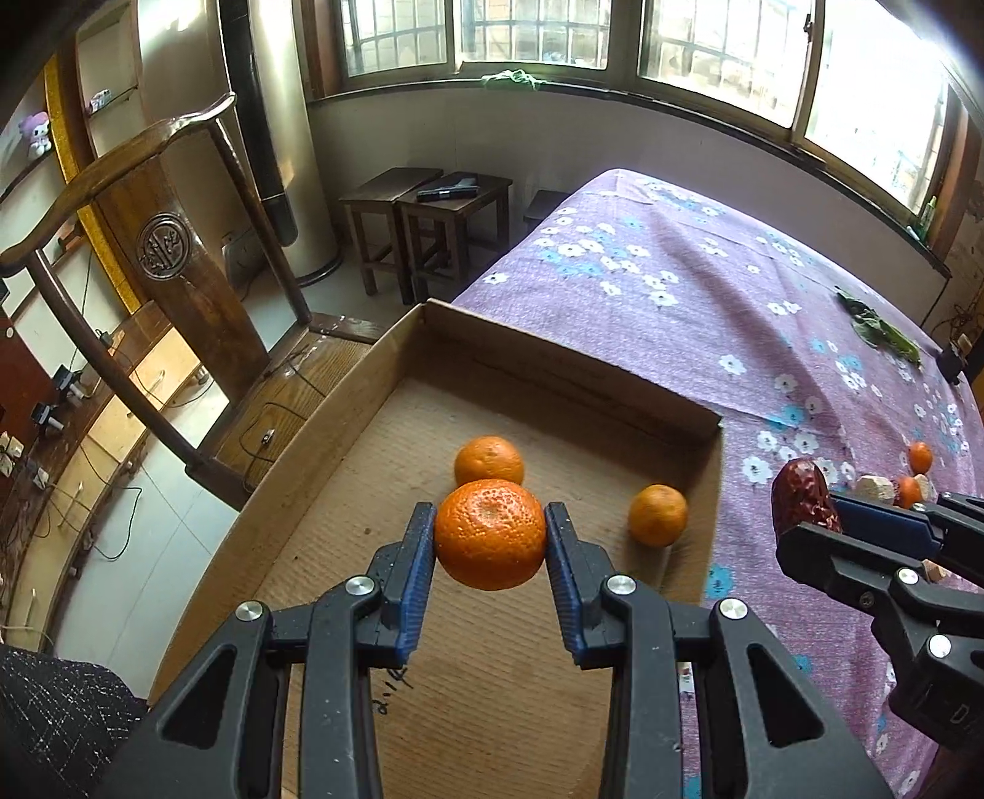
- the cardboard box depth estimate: 13.4 centimeters
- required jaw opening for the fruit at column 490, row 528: 3.2 centimeters
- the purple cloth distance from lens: 34.2 centimeters
